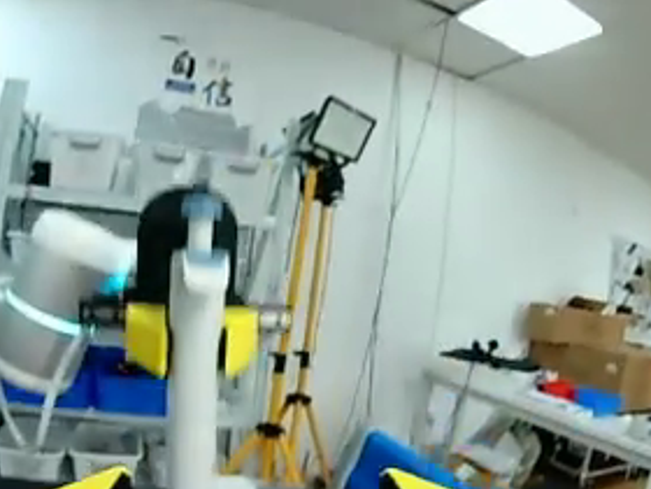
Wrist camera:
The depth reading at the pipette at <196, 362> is 0.6 feet.
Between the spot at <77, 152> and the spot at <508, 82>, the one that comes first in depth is the spot at <77, 152>.
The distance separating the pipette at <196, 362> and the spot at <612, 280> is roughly 15.1 feet.
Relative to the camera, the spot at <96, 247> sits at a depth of 1.4 feet.
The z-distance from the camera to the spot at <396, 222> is 9.6 feet.
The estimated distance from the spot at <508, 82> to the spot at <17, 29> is 10.0 feet.
